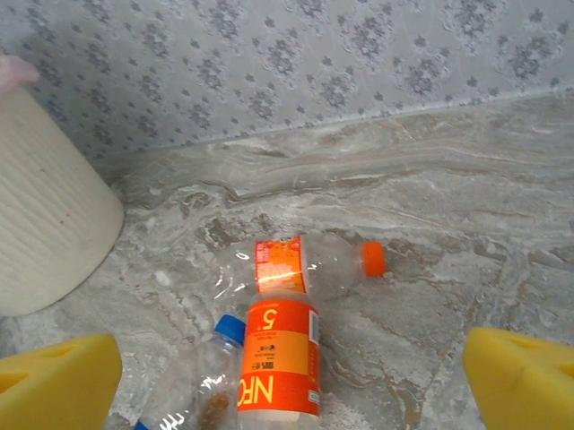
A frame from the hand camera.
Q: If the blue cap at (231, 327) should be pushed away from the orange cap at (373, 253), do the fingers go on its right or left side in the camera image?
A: right
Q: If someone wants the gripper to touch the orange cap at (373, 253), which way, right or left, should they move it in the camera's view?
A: right
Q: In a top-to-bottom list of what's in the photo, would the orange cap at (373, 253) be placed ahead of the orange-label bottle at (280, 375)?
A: yes
